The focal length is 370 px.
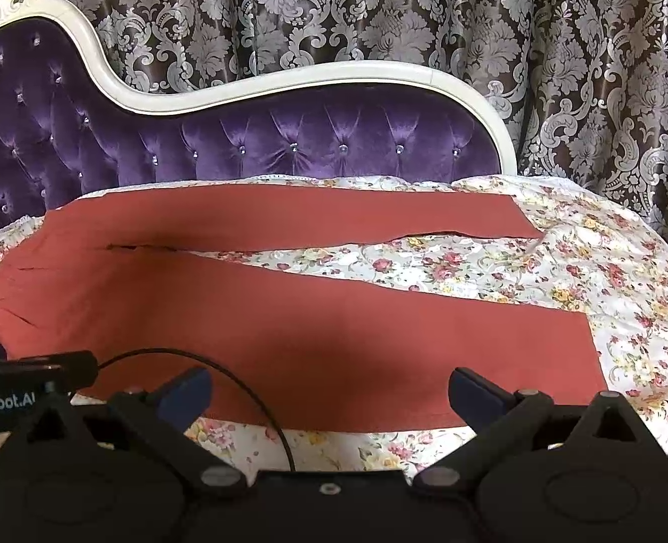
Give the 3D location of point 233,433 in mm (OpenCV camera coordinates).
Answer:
(-84, 135, 281)

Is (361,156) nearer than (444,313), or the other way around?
(444,313)

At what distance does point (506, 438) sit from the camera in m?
0.065

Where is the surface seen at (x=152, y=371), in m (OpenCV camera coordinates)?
(-0.171, 0.094, 0.313)

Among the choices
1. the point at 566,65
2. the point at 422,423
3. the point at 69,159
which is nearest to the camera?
the point at 422,423

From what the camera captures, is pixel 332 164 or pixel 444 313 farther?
pixel 332 164

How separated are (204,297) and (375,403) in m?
0.220

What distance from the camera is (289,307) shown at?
1.241 feet

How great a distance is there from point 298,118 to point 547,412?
24.43 inches

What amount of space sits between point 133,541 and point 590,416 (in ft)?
0.305

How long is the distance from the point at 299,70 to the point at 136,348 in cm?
52.7

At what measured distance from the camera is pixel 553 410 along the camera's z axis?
0.251 ft

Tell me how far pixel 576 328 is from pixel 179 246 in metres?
0.488

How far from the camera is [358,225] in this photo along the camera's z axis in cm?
50.0

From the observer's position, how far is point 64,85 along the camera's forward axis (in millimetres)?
564

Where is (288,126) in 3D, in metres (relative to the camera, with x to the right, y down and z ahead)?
(-0.078, -0.253, 0.614)

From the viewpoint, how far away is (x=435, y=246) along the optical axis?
0.459 m

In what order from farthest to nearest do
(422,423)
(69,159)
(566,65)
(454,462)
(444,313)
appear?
(69,159) → (566,65) → (444,313) → (422,423) → (454,462)

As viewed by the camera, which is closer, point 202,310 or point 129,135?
point 202,310

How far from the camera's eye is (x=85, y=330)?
34.7cm

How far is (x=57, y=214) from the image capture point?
0.556 meters

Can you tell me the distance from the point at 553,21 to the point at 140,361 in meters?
0.801

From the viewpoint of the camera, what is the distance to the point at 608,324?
33.2cm
